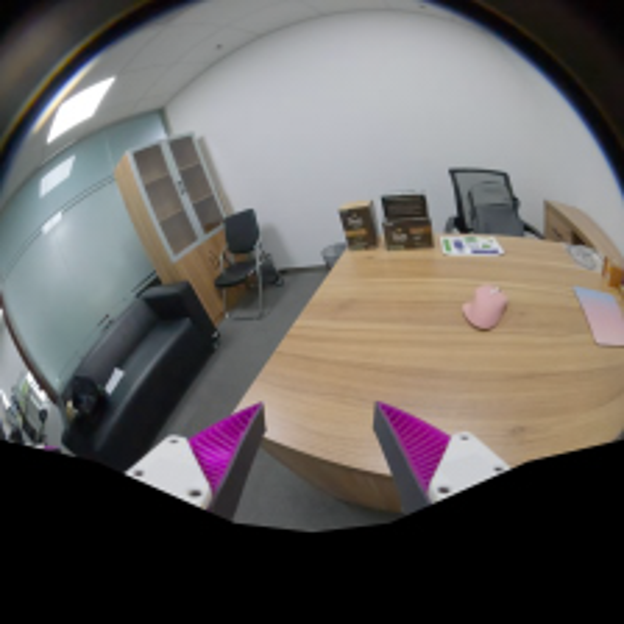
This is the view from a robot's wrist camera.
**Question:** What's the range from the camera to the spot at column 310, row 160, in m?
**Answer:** 1.75

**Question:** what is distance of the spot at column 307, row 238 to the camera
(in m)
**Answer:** 2.24

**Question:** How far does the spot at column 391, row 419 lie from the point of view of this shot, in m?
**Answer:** 0.13

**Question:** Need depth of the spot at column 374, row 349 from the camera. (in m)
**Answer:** 0.42

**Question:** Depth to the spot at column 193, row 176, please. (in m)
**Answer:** 1.86

